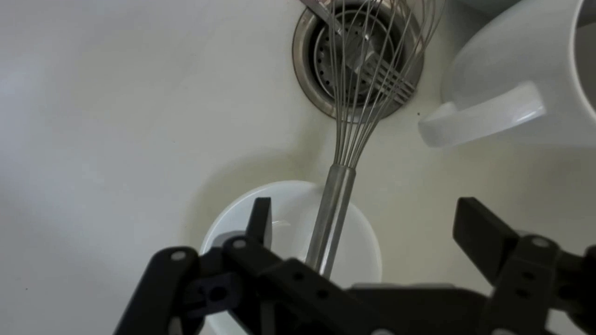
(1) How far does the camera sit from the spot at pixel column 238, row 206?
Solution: 23.8 cm
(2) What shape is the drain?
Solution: The drain is round.
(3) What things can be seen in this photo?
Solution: A whisk, a fork, a white mug, a round white dish, a sink drain and black gripper fingers.
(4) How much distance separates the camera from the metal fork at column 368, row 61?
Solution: 27.6 cm
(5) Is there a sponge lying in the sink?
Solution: No, there is no sponge in view.
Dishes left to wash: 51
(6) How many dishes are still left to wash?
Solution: There are 51 dishes left to wash.
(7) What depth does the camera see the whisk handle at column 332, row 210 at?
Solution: 23.0 cm
